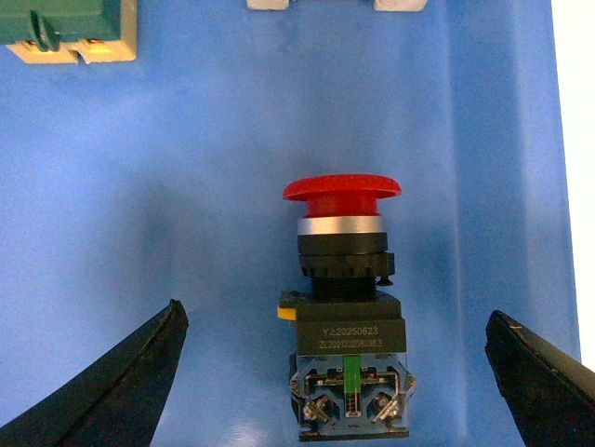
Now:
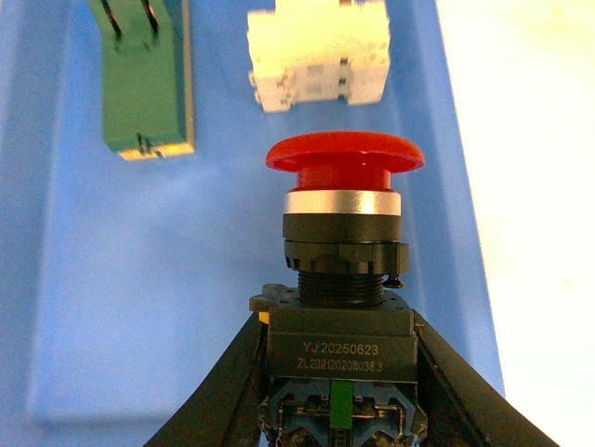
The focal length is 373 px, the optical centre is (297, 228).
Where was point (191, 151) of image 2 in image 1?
[131, 58]
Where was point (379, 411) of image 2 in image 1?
moved
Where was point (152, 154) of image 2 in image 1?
[65, 54]
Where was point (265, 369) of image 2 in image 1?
on the gripper
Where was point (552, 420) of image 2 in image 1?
out of view
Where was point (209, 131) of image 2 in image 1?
[162, 31]
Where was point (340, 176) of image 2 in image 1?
moved
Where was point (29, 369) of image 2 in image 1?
out of view
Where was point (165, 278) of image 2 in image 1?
[85, 251]
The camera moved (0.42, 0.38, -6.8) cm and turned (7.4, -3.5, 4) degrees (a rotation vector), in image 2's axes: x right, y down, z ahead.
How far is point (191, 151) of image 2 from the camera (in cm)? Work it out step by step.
In image 1: (131, 58)
Lens distortion: small
Corrected for the turn = (131, 58) rotated by (-7.4, 3.5, -4) degrees = (155, 127)
Parallax in x = 155 - 191 = -36 px
Pixels from centre = 155 - 297 = -142 px
Depth = (focal length * move right - pixels from centre * move ahead) / parallax = (373 * 0.42 - (-142) * (-6.8)) / (-36) = (156.66 - 965.6) / (-36) = -808.94 / (-36) = 22.5 cm
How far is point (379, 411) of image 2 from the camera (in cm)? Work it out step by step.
In image 1: it moved, so can't triangulate
Depth by eye: about 7.8 cm
